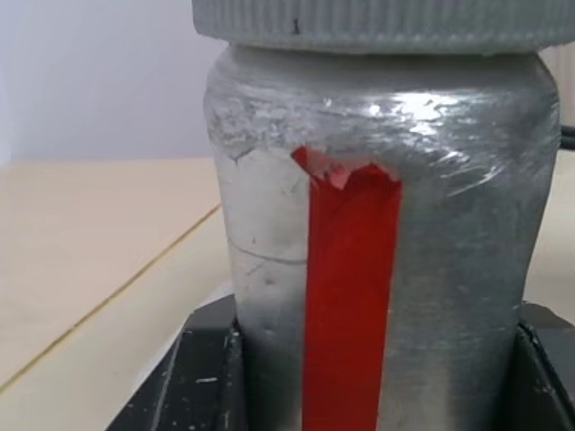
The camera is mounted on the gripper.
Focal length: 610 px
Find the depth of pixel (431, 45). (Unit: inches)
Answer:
2.3 inches
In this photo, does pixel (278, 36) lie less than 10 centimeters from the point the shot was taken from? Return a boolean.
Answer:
True
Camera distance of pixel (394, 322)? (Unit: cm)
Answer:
6.6 centimeters
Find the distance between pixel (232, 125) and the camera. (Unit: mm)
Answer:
69 millimeters
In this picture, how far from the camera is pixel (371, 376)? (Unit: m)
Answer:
0.066 meters
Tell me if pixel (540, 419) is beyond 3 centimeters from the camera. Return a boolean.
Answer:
True
